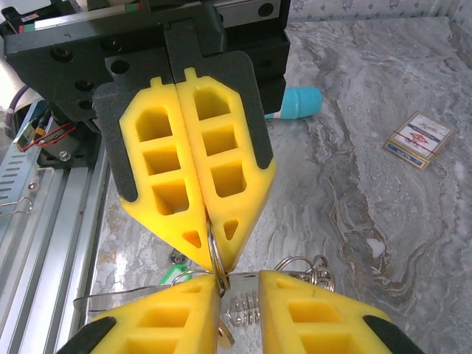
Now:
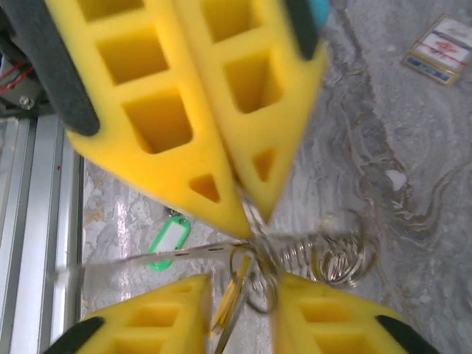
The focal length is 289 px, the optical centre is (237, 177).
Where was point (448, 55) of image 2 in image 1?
[420, 145]
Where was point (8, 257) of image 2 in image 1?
[25, 289]
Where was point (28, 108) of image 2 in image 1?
[65, 160]
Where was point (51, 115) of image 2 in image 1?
[82, 167]
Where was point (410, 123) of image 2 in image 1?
[389, 199]
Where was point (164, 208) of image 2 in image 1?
[169, 256]
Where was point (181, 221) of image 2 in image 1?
[183, 269]
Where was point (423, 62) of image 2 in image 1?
[400, 148]
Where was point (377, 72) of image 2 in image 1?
[362, 154]
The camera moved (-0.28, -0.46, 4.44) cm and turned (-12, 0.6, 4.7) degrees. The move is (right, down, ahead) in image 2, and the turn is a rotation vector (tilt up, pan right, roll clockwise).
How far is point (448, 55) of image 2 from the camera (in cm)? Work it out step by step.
In image 1: (420, 145)
Lens distortion: small
Without the rotation = (420, 145) rotated by (12, -0.6, -4.7) degrees = (419, 66)
Disparity in x = 419 - 448 = -29 px
Pixels from centre = 419 - 237 = 182 px
Depth = (focal length * move right - pixels from centre * move ahead) / disparity = (289 * (-0.28) - 182 * 4.44) / (-29) = (-80.92 - 808.08) / (-29) = -889 / (-29) = 30.7 cm
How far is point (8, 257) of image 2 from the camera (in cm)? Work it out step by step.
In image 1: (25, 289)
Lens distortion: small
Without the rotation = (25, 289) rotated by (12, -0.6, -4.7) degrees = (41, 240)
Disparity in x = 41 - 8 = 33 px
Pixels from centre = 41 - 237 = -196 px
Depth = (focal length * move right - pixels from centre * move ahead) / disparity = (289 * (-0.28) - (-196) * 4.44) / 33 = (-80.92 - (-870.24)) / 33 = 789.32 / 33 = 23.9 cm
